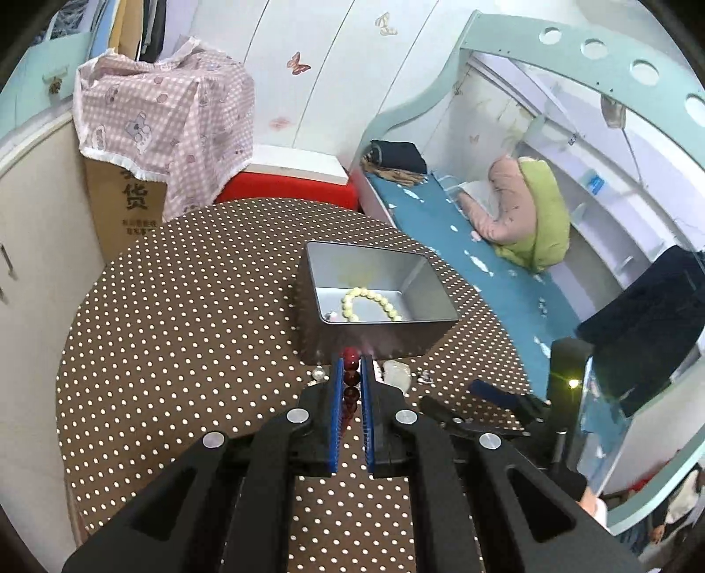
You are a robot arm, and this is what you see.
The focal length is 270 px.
### please estimate depth for the tin at column 378, row 282
Answer in cm.
Around 32.7 centimeters

### Can you tell how far the spot at column 139, row 331 is from the camera? Answer in cm.
Around 19.4 centimeters

### From this vantage point, how far off is the spot at column 246, row 170? Answer in cm.
Around 111.9 centimeters

